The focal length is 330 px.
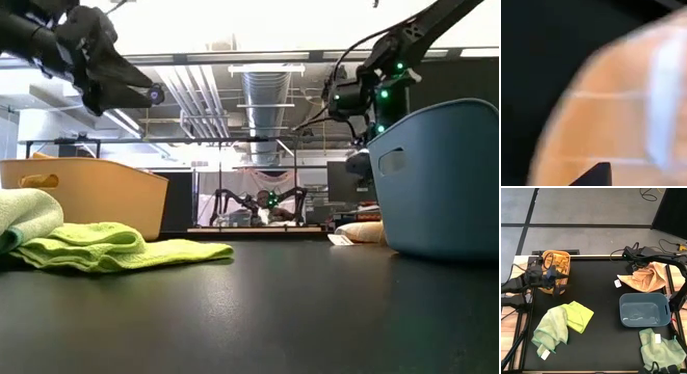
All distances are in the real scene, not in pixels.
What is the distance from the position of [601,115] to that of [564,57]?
5.1 centimetres

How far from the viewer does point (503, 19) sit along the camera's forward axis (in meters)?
0.182

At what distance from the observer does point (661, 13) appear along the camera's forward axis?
0.196 m

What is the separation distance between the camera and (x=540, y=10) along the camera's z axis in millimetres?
187

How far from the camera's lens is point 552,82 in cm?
18.5

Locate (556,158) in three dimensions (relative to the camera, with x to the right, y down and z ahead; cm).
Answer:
(-1.7, 3.0, 15.2)

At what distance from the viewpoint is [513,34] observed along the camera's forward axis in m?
0.183

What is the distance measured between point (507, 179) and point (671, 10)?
129mm

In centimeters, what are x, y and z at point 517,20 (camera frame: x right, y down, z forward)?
(-3.9, -3.7, 18.4)

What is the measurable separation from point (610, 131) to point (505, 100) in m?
0.062

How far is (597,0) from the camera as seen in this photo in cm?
19.4

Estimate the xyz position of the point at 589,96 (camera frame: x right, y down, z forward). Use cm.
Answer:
(-0.1, 0.2, 15.4)

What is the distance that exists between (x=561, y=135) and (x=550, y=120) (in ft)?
0.101

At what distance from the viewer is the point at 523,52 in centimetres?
18.3

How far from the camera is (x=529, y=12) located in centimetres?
18.5

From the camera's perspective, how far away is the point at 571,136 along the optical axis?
0.501ft
